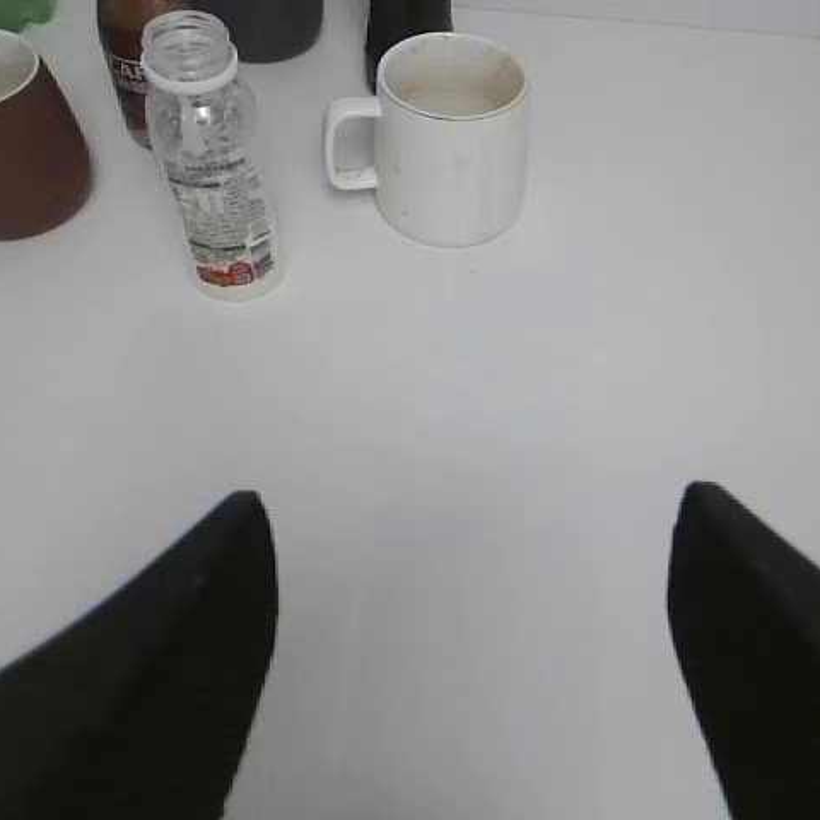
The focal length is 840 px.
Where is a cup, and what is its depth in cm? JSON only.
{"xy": [14, 169], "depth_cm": 43.1}
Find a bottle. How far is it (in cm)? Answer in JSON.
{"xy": [200, 106], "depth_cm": 36.1}
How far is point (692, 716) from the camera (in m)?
0.334
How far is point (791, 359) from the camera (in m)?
0.448
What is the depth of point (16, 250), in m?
0.457
